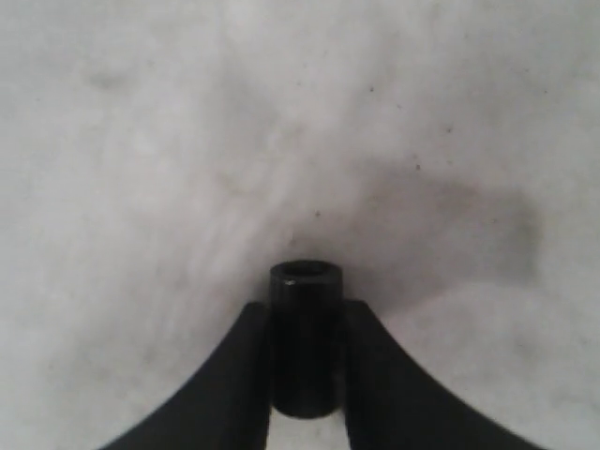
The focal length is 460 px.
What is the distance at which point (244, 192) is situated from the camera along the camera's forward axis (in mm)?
119

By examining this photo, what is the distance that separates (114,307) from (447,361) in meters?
0.09

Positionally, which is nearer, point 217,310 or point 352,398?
point 352,398

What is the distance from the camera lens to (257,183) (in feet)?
0.39

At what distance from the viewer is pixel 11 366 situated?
4.87 inches

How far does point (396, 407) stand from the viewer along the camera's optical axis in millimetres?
71

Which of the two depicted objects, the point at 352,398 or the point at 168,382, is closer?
the point at 352,398

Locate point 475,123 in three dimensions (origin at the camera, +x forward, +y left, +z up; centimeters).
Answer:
(11.9, -4.5, 2.1)

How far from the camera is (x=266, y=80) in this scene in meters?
0.11

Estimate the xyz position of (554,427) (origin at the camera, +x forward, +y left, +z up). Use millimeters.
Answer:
(137, -75, -65)

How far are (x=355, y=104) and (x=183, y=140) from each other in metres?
0.04

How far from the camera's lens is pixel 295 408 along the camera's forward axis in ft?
0.35

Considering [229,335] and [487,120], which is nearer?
[229,335]

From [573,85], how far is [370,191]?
0.06 meters

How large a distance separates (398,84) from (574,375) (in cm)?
9.8

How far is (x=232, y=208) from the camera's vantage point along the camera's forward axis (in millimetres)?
119

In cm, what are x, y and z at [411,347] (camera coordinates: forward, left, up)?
(13.0, -3.1, -4.0)

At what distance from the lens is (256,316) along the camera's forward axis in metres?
0.10

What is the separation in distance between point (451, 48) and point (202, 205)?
0.242 feet

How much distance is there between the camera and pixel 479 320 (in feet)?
0.42

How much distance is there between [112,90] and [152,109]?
0.01 meters
